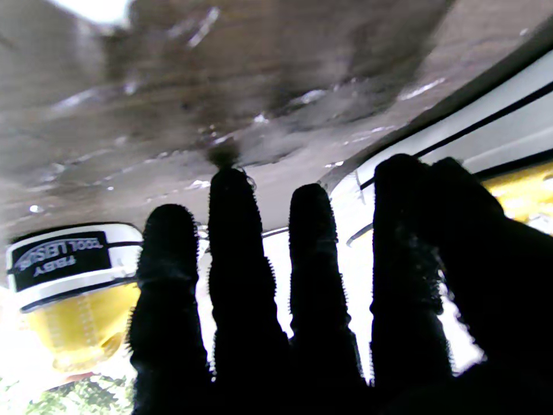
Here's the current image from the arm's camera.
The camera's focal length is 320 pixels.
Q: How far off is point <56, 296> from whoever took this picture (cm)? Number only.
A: 14.7
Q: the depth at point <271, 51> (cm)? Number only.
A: 6.5
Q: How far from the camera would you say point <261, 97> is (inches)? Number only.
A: 3.2
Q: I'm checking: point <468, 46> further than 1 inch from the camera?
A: Yes.
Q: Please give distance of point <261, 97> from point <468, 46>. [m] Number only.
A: 0.058
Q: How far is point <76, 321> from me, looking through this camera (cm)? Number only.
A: 15.0
